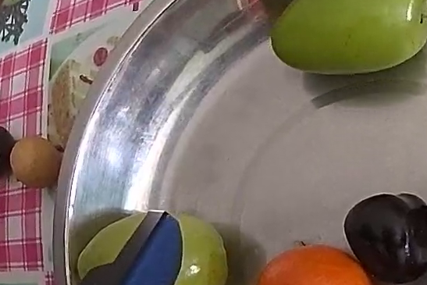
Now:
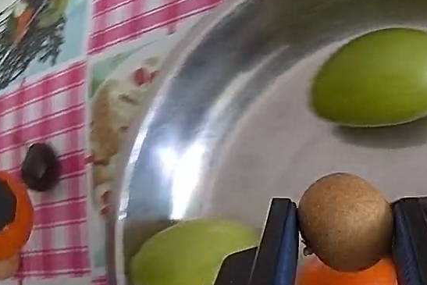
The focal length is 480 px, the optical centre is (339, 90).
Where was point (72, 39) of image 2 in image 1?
[35, 17]
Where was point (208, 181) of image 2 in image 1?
[165, 171]
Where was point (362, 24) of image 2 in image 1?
hidden
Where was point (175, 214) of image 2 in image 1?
[128, 206]
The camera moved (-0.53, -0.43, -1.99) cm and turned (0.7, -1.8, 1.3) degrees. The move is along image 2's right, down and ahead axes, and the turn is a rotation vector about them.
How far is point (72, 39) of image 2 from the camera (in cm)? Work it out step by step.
Same point in image 1: (35, 17)
Lens distortion: too large to triangulate
Estimated depth ≈ 26.5 cm
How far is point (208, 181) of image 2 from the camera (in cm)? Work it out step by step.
Same point in image 1: (165, 171)
Lens distortion: too large to triangulate
Estimated depth ≈ 20.5 cm
